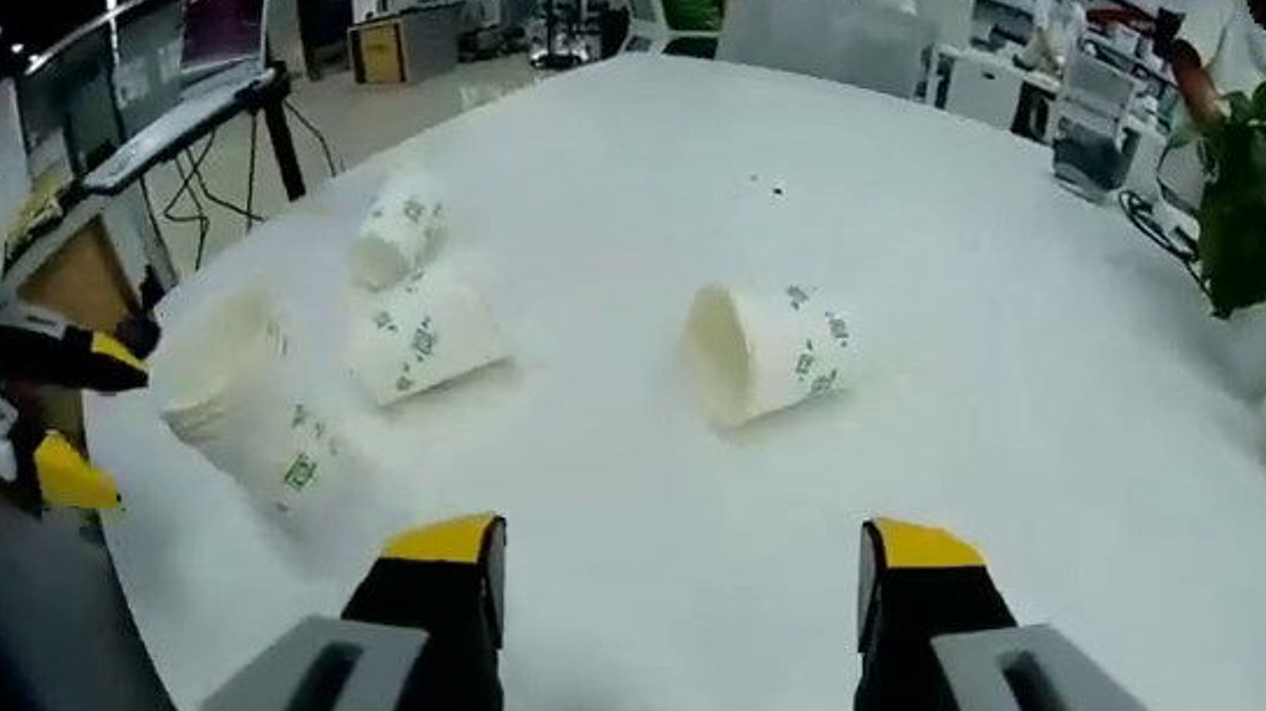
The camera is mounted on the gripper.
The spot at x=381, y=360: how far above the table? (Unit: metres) About 0.041 metres.
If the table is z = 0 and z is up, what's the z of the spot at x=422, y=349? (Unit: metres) About 0.042 metres.
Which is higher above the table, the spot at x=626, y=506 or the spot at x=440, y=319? The spot at x=440, y=319.
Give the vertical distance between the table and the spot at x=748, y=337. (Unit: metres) About 0.063 metres.
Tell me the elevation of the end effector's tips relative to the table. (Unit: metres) About 0.086 metres.
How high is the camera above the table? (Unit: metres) About 0.207 metres.
